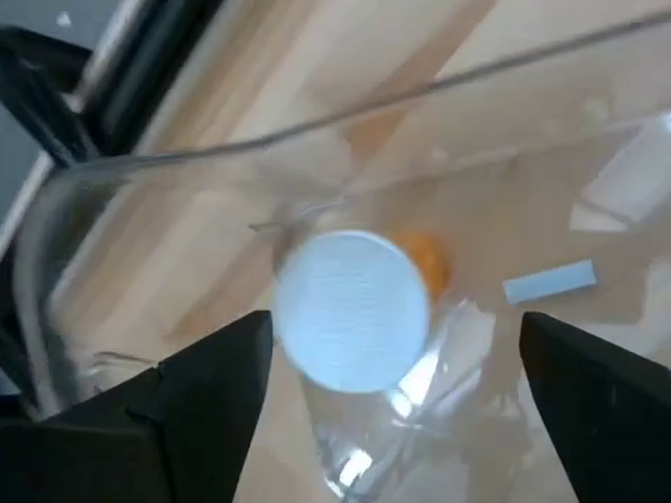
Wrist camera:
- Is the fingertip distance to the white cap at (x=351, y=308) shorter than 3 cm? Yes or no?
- yes
